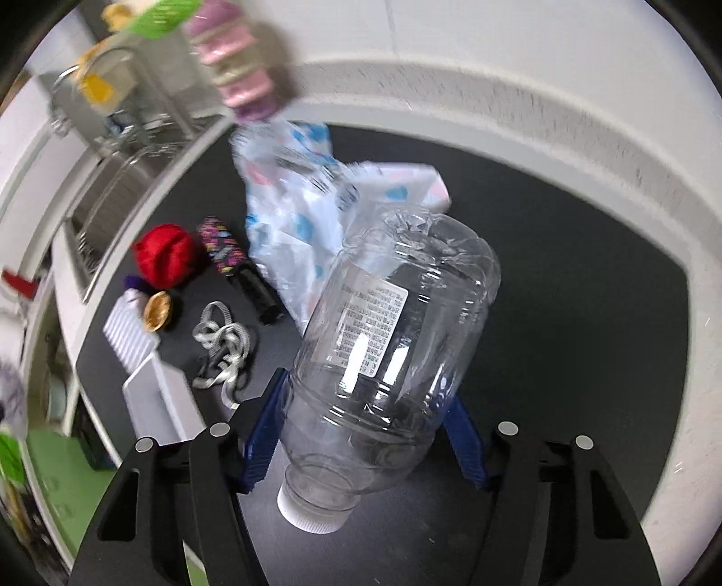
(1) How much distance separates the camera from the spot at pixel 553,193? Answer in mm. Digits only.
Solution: 197
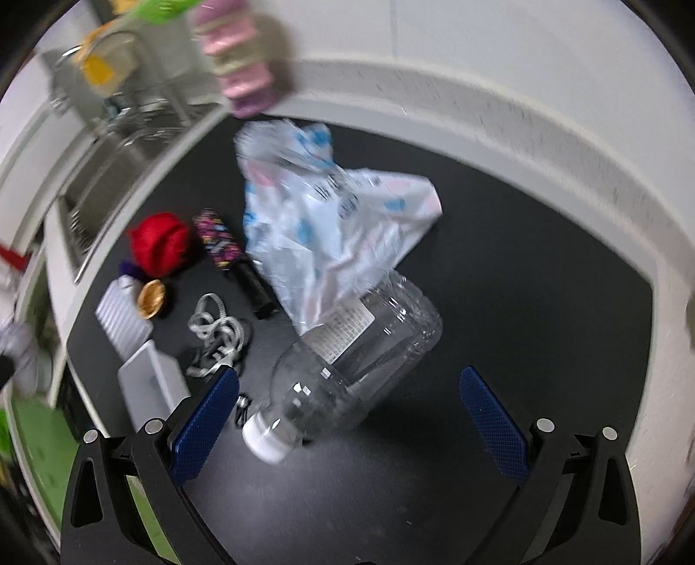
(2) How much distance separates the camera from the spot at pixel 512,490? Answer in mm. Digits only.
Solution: 129
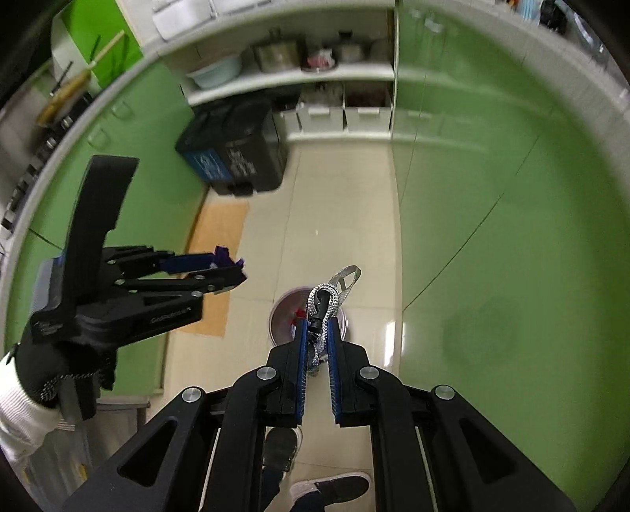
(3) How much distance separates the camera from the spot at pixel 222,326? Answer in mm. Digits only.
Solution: 866
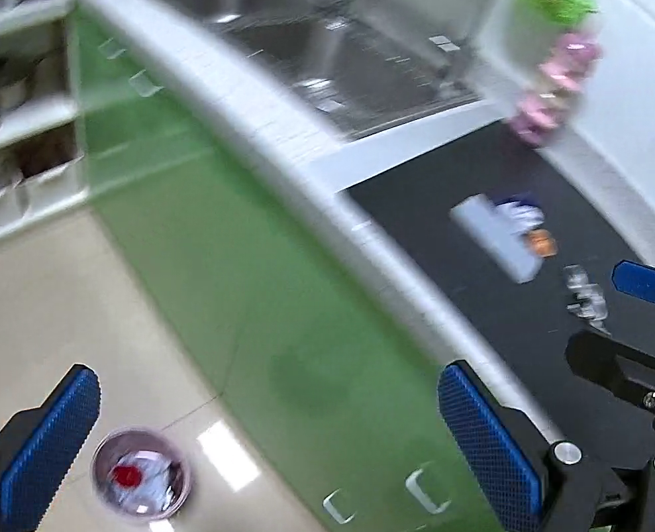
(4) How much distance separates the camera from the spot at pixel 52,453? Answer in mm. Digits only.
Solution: 70
